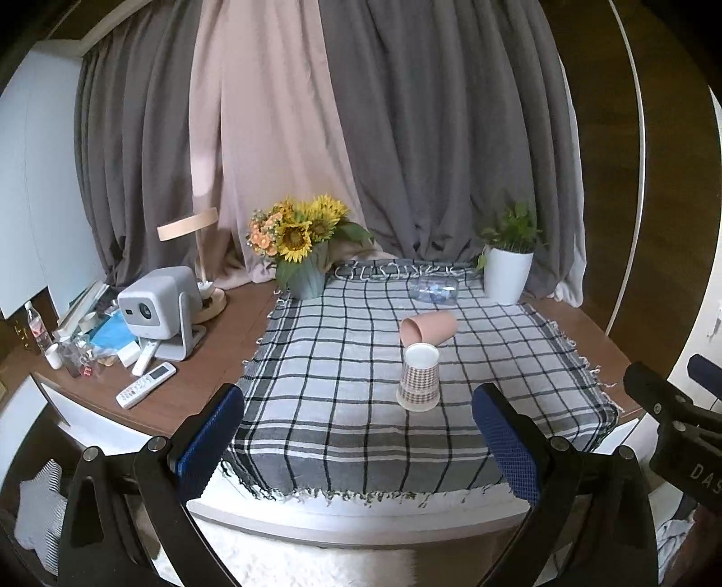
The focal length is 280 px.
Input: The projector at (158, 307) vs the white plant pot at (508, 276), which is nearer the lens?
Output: The projector, I think.
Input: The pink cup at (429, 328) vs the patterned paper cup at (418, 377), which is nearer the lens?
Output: The patterned paper cup, I think.
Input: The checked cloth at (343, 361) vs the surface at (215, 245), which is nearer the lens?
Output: The checked cloth at (343, 361), I think.
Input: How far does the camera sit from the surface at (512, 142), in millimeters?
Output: I'd say 569 mm.
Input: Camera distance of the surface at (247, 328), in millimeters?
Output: About 654 mm from the camera.
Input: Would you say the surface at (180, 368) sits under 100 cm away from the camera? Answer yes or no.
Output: Yes
